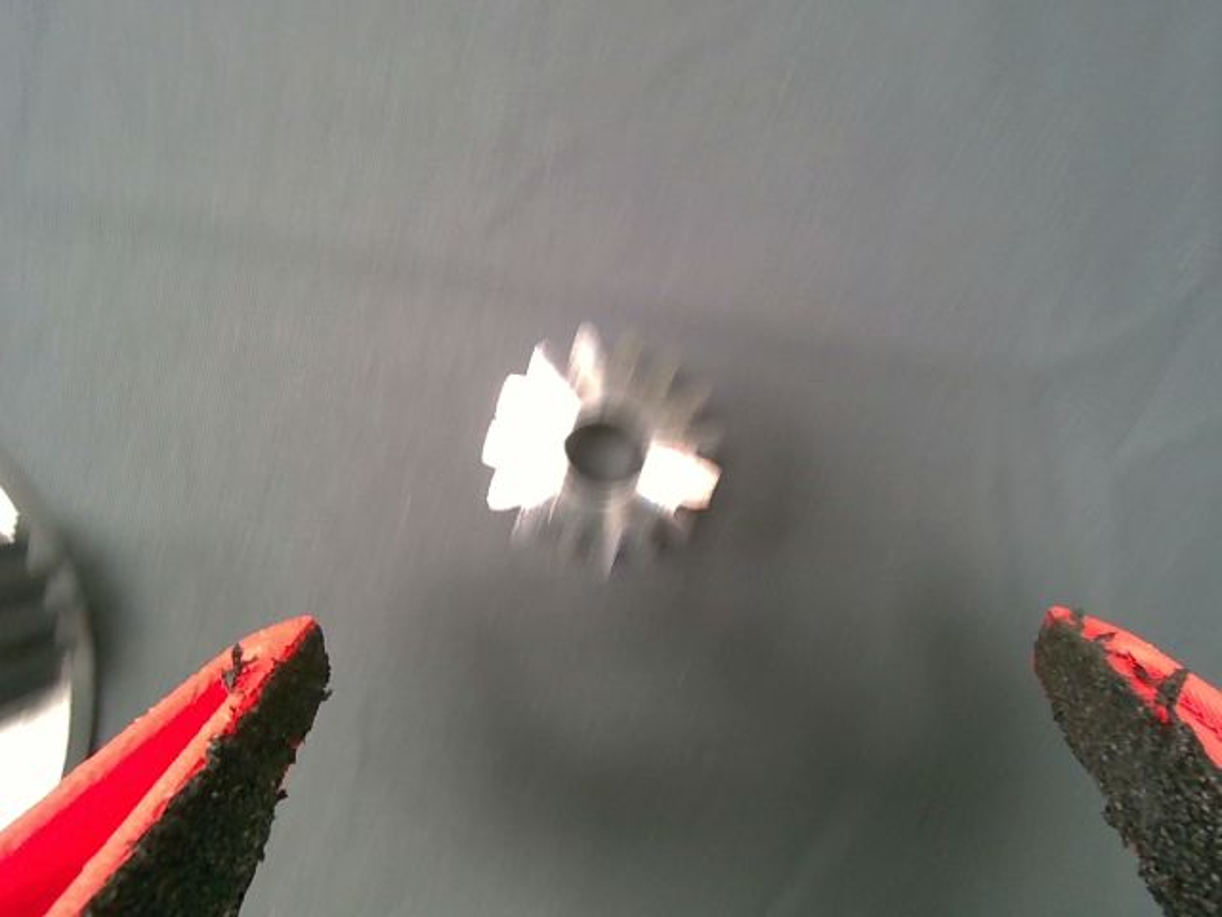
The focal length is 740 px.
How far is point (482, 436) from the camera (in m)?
0.15
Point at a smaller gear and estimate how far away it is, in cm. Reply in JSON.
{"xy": [600, 444], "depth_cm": 14.9}
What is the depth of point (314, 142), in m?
0.15
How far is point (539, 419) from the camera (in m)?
0.14
